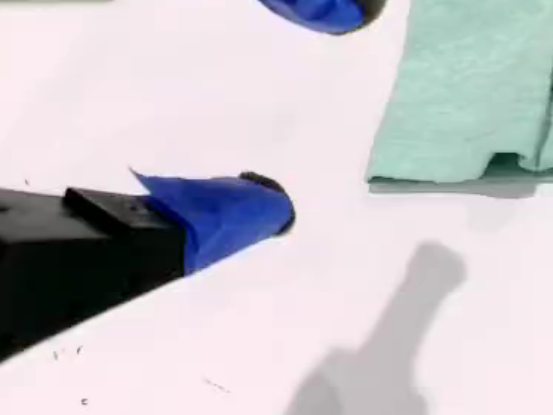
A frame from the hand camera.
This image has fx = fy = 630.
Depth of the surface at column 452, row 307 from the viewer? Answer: 15.7 cm
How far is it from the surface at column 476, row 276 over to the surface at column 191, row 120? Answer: 15.5 cm
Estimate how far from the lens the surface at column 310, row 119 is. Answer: 22.3 cm
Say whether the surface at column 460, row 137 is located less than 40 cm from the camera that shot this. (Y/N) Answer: Y
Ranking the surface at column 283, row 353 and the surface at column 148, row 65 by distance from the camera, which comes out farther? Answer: the surface at column 148, row 65
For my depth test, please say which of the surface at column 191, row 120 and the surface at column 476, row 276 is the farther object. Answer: the surface at column 191, row 120
